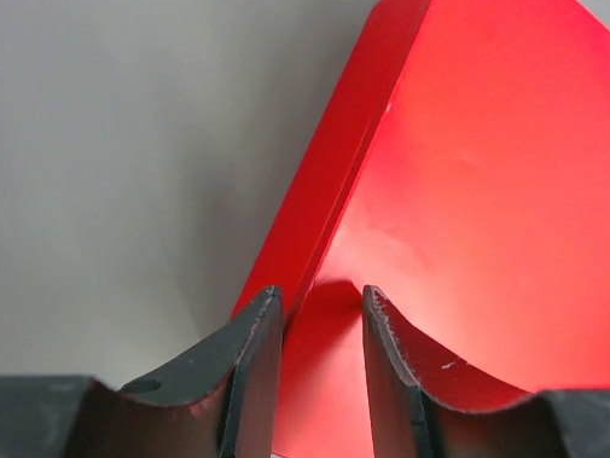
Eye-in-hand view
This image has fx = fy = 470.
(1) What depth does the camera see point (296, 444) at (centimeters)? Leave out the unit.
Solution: 14.1
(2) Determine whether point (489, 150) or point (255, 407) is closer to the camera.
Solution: point (255, 407)
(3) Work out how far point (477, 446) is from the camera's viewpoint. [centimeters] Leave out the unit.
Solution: 4.2
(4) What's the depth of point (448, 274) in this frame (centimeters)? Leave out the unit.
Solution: 16.2
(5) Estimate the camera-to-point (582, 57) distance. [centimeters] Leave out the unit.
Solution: 18.3
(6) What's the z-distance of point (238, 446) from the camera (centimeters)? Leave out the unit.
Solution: 6.9
